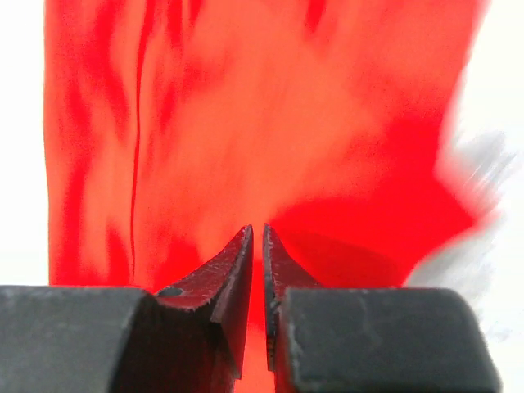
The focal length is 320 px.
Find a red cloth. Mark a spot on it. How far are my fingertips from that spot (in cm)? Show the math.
Where the fingertips would meet: at (257, 234), depth ≈ 14.9 cm
Red cloth: at (201, 119), depth ≈ 17.0 cm
Ahead = object depth - fingertip depth = 17.0 - 14.9 = 2.1 cm
Right of the fingertips ≈ -3.0 cm
Down from the fingertips ≈ -5.9 cm
Total distance = √(ahead² + right² + down²) = √(2.1² + (-3.0)² + (-5.9)²) = 6.9 cm
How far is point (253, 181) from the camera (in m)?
0.165
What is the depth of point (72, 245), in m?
0.205
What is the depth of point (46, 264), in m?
0.227
